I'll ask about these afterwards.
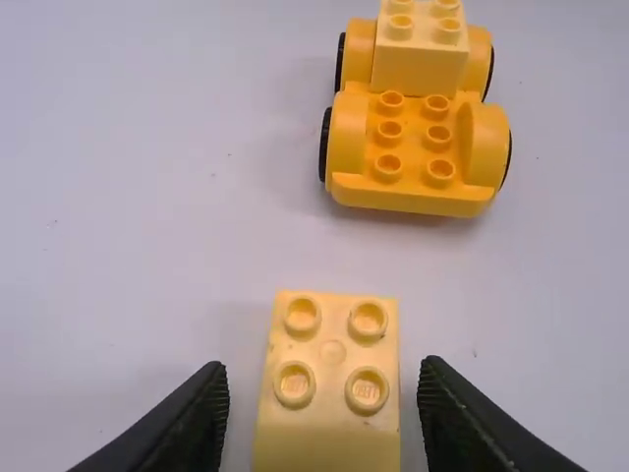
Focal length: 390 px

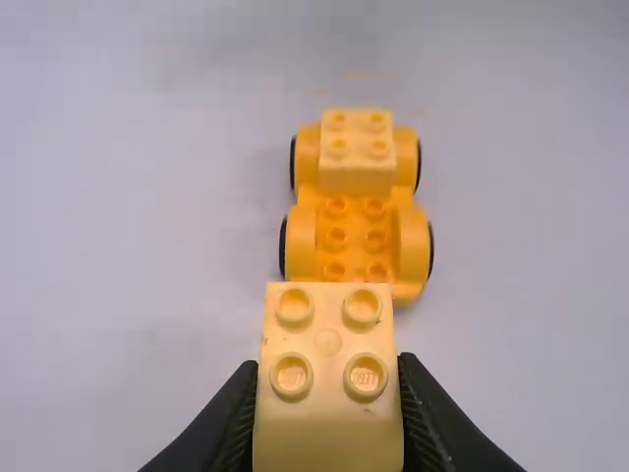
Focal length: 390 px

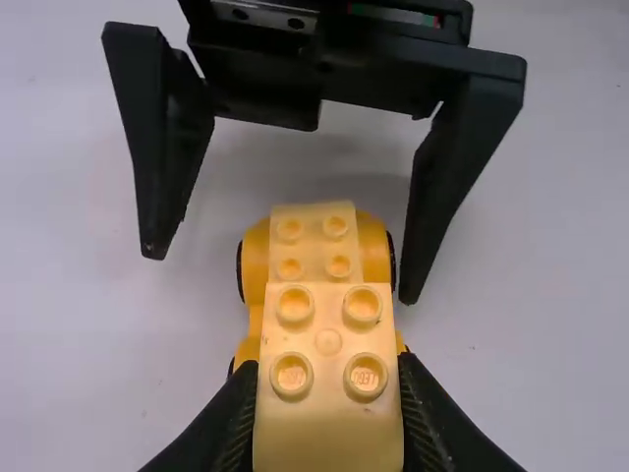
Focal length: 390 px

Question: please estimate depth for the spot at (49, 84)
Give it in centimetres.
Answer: 25.6 cm

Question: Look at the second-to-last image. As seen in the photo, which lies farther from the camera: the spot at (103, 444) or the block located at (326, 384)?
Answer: the spot at (103, 444)

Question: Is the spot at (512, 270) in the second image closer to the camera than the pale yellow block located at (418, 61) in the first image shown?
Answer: no

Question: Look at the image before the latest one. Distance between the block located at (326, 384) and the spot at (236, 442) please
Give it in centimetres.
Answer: 2.4 cm

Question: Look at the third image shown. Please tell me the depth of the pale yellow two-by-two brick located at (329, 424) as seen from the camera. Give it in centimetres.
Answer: 8.0 cm

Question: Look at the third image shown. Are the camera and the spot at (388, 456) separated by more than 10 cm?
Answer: no

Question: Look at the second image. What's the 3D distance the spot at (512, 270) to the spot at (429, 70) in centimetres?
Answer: 15.2 cm

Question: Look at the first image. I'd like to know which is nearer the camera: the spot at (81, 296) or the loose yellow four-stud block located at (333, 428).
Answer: the loose yellow four-stud block located at (333, 428)

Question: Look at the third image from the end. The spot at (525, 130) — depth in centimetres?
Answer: 16.3 cm

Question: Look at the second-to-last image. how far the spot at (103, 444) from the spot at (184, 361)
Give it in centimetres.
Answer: 3.9 cm

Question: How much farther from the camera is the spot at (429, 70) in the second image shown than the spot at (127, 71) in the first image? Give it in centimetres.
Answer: 7.0 cm

